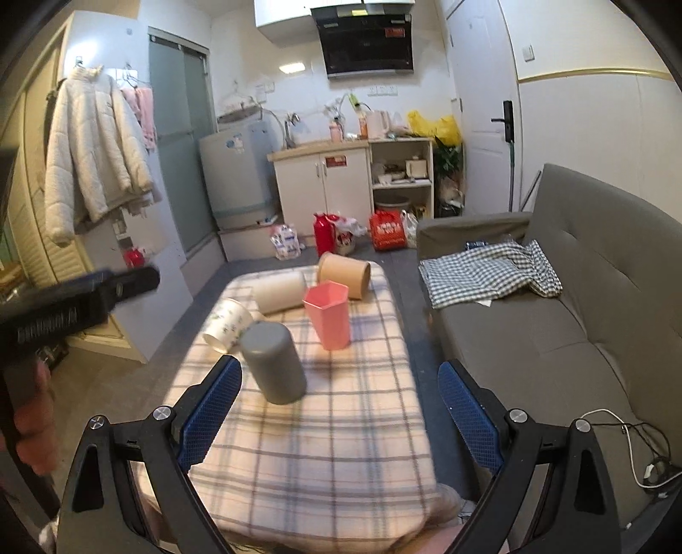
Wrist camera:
### Work out how long the pink hexagonal cup at column 332, row 333 is.
4 inches.

### Which one's further back, the checked cloth at column 491, row 272 or the tan cup at column 349, row 272?
The checked cloth.

### Estimate the pink hexagonal cup at column 332, row 333's real width, not how big it looks in the image.
2 inches.

### what depth is the pink hexagonal cup at column 332, row 333 at
15 inches.

